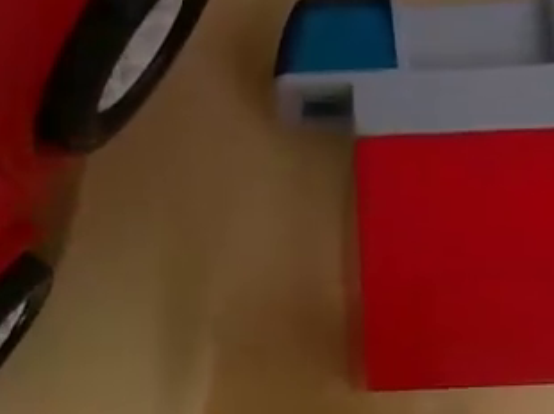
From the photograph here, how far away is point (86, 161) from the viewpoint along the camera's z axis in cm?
10.5

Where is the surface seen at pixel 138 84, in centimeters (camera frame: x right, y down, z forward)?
(-1.6, -1.4, 8.4)

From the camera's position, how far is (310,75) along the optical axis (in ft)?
0.286

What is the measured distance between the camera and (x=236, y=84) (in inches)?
4.01

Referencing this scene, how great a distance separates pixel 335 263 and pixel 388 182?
0.025 meters

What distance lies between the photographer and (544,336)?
0.253 feet

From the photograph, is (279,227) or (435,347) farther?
(279,227)

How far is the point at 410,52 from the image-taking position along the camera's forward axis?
8.8 cm

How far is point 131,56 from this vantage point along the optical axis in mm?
75

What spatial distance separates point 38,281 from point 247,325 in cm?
3.2

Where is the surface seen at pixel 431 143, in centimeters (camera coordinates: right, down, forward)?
(1.8, -0.7, 8.3)

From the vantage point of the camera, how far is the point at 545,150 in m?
0.082

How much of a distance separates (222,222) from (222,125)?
14 mm

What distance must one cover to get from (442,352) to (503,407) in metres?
0.036

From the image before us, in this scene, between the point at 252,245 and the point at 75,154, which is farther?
the point at 252,245

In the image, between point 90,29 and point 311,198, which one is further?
point 311,198

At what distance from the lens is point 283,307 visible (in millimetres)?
106

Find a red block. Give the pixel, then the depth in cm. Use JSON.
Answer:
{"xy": [510, 259], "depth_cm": 7.9}
